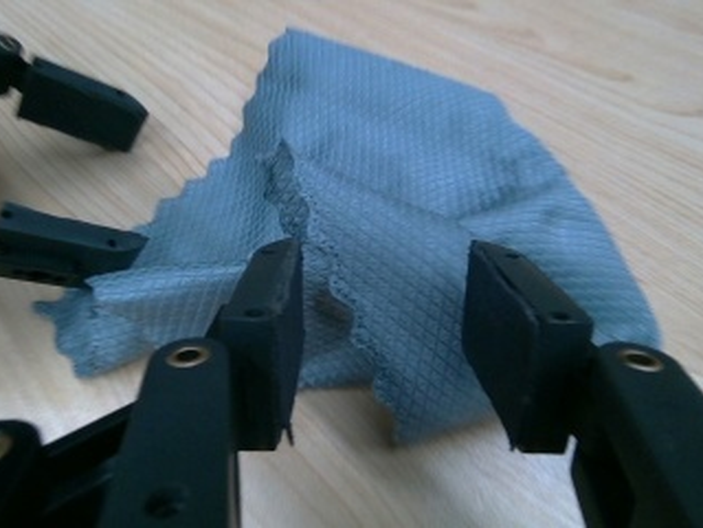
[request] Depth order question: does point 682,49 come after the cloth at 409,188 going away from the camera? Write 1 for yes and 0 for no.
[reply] 1
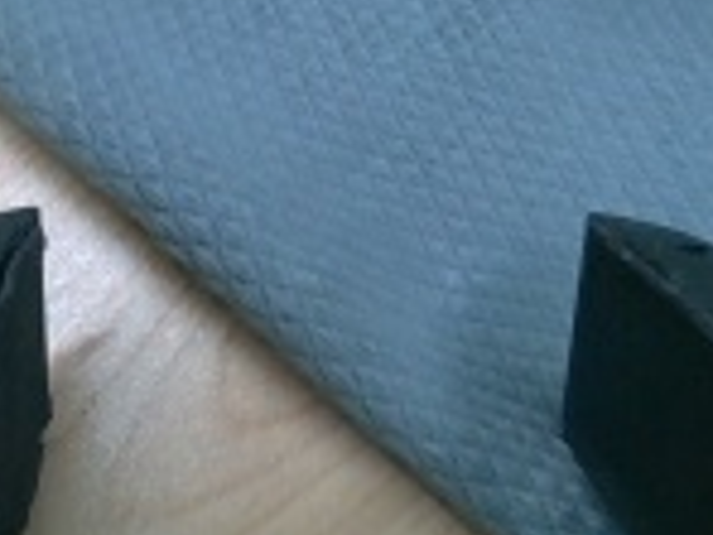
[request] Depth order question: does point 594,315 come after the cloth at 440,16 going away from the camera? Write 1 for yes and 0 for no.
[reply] 0
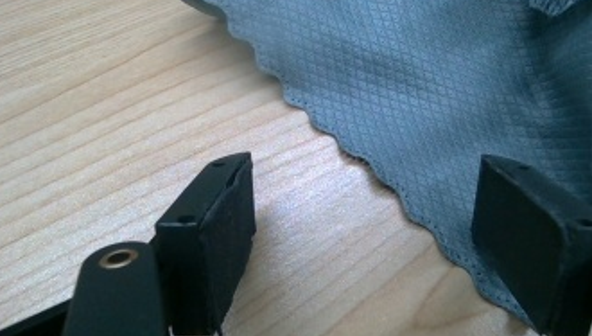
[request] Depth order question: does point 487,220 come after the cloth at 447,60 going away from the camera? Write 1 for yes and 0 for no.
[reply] 0
